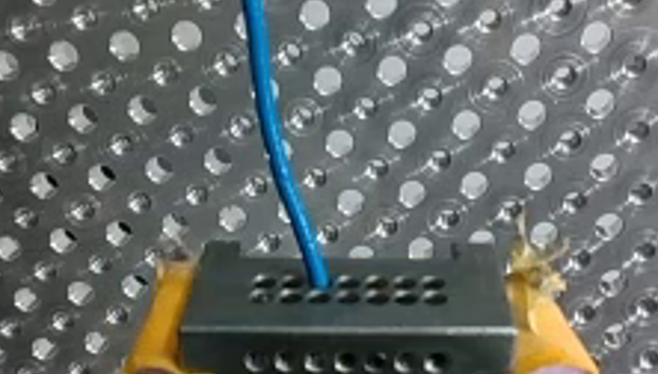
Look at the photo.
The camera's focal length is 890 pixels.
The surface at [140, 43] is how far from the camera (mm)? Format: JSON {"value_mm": 277}
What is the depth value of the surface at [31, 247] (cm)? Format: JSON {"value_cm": 30.7}
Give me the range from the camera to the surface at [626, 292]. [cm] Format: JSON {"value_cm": 28.8}
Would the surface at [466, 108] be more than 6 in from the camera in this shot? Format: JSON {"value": true}
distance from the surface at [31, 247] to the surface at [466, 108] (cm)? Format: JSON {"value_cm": 15.5}
